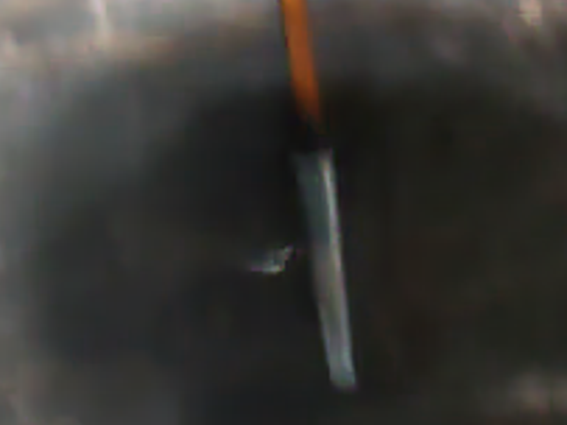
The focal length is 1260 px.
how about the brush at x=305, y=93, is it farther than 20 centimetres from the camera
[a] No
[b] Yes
[b]
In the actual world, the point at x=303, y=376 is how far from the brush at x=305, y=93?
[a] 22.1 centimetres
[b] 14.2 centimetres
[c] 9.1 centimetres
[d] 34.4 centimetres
[c]
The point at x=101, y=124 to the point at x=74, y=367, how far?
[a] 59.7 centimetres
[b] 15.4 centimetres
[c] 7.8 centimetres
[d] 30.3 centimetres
[c]
